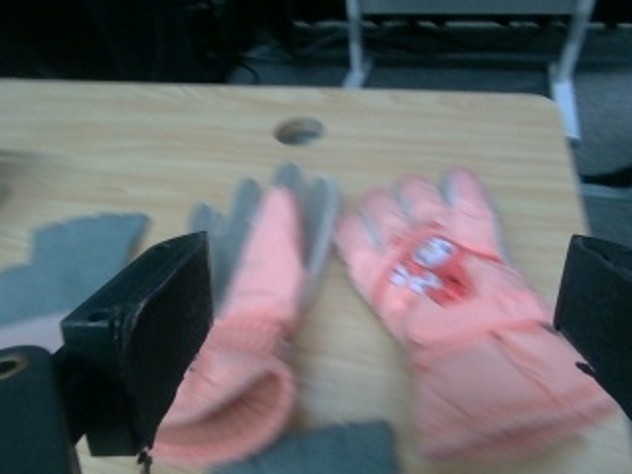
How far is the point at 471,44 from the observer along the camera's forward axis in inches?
69.42

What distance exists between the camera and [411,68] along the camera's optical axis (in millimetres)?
1682

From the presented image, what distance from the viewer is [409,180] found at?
312 millimetres

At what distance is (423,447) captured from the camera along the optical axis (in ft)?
0.620

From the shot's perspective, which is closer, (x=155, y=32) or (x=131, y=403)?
(x=131, y=403)

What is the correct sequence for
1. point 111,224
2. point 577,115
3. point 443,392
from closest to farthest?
point 443,392, point 111,224, point 577,115

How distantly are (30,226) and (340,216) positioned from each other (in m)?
0.269

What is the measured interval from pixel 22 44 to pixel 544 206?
55.24 inches

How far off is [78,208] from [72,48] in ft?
3.759

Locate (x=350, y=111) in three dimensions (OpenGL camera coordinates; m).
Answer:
(0.037, 0.130, -0.444)

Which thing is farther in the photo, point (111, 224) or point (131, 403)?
point (111, 224)

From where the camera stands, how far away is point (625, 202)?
3.567 feet

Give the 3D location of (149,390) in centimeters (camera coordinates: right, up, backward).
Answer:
(-2.6, -2.4, -6.9)

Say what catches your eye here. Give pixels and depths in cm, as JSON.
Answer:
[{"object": "grey glove", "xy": [326, 447], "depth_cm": 21.7}]

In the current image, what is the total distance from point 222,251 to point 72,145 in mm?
284

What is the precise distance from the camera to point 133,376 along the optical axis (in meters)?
0.065

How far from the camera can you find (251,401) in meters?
0.216

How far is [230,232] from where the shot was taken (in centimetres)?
30.5
